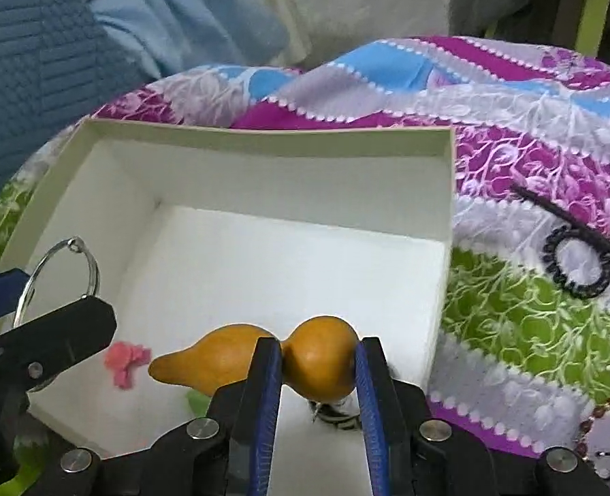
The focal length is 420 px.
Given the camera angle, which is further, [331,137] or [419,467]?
[331,137]

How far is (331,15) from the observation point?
1127 millimetres

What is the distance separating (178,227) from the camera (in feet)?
1.066

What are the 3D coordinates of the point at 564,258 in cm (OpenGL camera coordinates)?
(16.8, -0.7, -23.4)

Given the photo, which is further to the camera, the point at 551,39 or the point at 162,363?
the point at 551,39

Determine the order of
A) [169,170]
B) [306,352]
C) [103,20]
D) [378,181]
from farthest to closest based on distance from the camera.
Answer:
1. [103,20]
2. [169,170]
3. [378,181]
4. [306,352]

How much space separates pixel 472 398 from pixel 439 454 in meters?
0.166

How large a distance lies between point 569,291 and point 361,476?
0.551ft

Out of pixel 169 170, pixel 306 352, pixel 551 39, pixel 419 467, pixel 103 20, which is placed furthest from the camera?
pixel 551 39

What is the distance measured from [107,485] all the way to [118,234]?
0.269m

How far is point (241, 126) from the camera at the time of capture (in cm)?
33.4

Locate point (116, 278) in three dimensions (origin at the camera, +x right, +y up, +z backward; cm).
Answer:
(-14.9, -2.4, -30.7)

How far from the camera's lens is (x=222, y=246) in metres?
0.306

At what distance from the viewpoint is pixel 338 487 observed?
21.0 centimetres

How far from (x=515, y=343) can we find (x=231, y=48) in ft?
1.573

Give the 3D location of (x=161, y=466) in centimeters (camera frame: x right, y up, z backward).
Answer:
(-2.7, -4.1, -6.7)

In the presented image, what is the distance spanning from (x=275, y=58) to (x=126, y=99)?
405mm

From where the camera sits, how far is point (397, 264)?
10.49 inches

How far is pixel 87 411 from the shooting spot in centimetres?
26.1

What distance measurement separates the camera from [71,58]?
28.4 centimetres

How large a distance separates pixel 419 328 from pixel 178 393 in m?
0.161

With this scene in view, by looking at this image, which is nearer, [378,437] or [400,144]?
[378,437]

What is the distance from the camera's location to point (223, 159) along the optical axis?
238 mm
